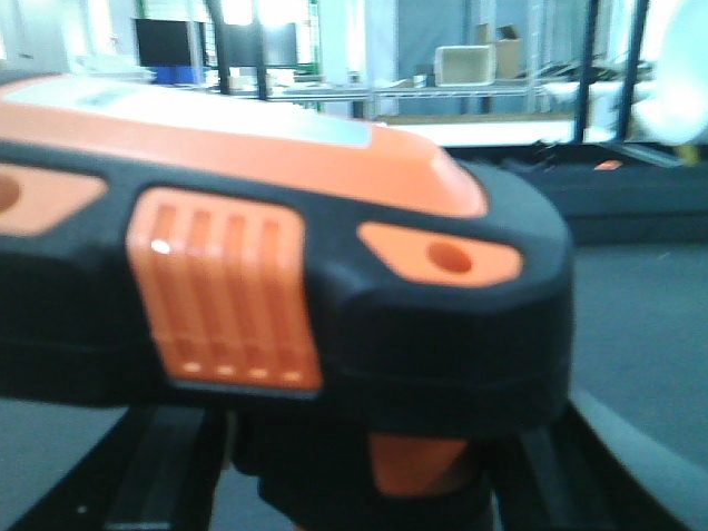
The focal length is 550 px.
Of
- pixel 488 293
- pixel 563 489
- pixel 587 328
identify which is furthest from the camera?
pixel 587 328

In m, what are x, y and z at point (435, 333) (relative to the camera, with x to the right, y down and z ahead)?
(0.009, 0.007, 0.061)

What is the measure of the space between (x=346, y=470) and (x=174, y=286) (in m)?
0.05

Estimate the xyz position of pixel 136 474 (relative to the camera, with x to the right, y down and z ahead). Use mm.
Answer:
(-32, 31, 84)

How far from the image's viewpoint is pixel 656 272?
2.127ft

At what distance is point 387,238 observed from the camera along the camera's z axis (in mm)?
65

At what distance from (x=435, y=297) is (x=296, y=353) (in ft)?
0.06

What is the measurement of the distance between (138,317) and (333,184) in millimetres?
28

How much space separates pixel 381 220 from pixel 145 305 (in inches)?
1.13

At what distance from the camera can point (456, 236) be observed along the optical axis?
2.68 inches

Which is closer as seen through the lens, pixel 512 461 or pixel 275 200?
pixel 275 200

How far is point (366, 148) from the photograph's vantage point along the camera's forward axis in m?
0.08

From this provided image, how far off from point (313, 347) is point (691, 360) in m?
0.50

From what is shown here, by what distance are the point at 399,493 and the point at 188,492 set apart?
0.115 ft

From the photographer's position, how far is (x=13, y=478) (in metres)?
0.35

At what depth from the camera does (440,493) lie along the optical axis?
0.318 ft

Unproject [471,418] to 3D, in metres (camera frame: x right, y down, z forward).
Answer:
(0.014, 0.018, 0.067)

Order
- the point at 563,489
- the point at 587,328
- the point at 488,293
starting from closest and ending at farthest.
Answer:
the point at 488,293 → the point at 563,489 → the point at 587,328

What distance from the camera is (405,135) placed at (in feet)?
0.29

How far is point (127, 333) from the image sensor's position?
63 millimetres

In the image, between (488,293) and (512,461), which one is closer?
(488,293)

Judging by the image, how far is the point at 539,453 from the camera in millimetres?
86

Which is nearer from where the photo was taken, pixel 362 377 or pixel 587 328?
pixel 362 377
